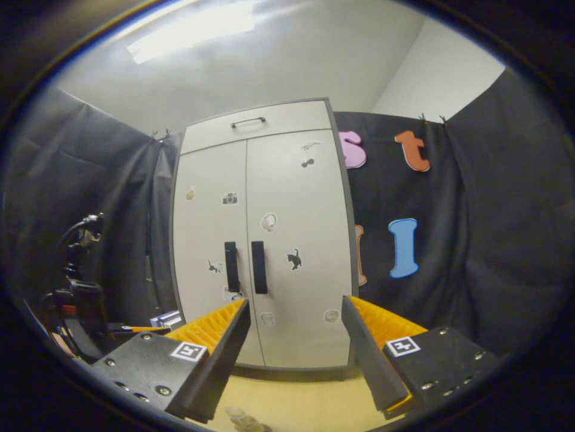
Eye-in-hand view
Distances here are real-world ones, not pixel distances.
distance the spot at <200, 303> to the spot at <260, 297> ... 7.8 in
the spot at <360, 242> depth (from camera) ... 31.9 in
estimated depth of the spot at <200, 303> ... 18.9 in
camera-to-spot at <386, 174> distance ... 32.7 in
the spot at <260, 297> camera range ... 18.2 in
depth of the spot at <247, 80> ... 61.6 in
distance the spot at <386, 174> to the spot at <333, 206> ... 21.7 in
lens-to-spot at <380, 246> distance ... 31.4 in
